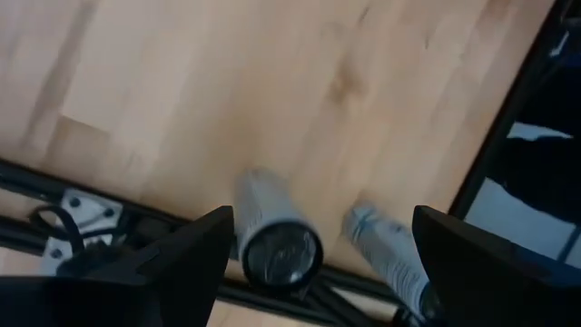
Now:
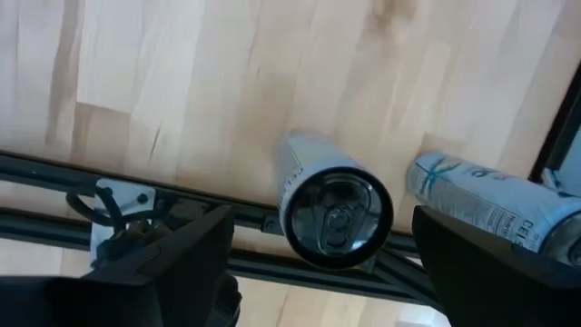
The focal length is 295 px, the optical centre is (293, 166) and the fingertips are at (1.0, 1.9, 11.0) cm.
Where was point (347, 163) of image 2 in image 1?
[295, 215]
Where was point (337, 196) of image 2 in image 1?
[284, 239]
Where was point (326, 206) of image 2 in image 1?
[276, 245]
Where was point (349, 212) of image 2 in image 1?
[291, 252]
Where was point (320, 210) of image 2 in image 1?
[271, 248]
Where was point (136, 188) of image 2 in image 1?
[104, 202]
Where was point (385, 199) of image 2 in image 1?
[318, 245]
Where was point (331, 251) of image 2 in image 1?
[274, 280]
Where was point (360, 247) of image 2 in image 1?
[297, 279]
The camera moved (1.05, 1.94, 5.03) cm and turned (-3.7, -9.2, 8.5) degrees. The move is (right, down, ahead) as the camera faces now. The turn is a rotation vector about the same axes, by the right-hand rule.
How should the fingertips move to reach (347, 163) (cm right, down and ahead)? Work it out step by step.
Match in image 1: (295, 215)
Lens distortion: small
With the camera's turn undone = (295, 215) rotated by (3.7, 9.2, -8.5) degrees = (348, 192)
Parallax in y = 192 - 163 = 29 px
Pixels from centre = 192 - 166 = 26 px
Depth = (focal length × move down - pixels from centre × move ahead) / parallax = (295 × 1.94 - 26 × 5.03) / 29 = (572.3 - 130.78) / 29 = 441.52 / 29 = 15.2 cm
Right of the camera = (x - centre x) × depth / focal length = (347 - 293) × 15.2 / 295 = 2.8 cm
Down from the camera = (y - centre y) × depth / focal length = (163 - 166) × 15.2 / 295 = -0.2 cm
From the fingertips = (right, down, depth) - fingertips = (2.8, -0.2, 15.2) - (1.0, 1.9, 11.0) = (1.8, -2.1, 4.2) cm
Between the fingers? no
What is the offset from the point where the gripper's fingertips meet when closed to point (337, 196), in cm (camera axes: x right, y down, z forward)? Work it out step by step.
Match in image 1: (284, 239)
Lens distortion: small
With the camera's turn undone = (284, 239) rotated by (3.7, 9.2, -8.5) degrees = (341, 217)
Parallax in y = 217 - 196 = 21 px
Pixels from centre = 217 - 166 = 51 px
Depth = (focal length × move down - pixels from centre × move ahead) / parallax = (295 × 1.94 - 51 × 5.03) / 21 = (572.3 - 256.53) / 21 = 315.77 / 21 = 15.0 cm
Right of the camera = (x - centre x) × depth / focal length = (337 - 293) × 15.0 / 295 = 2.2 cm
Down from the camera = (y - centre y) × depth / focal length = (196 - 166) × 15.0 / 295 = 1.5 cm
From the fingertips = (right, down, depth) - fingertips = (2.2, 1.5, 15.0) - (1.0, 1.9, 11.0) = (1.2, -0.4, 4.0) cm
Between the fingers? no
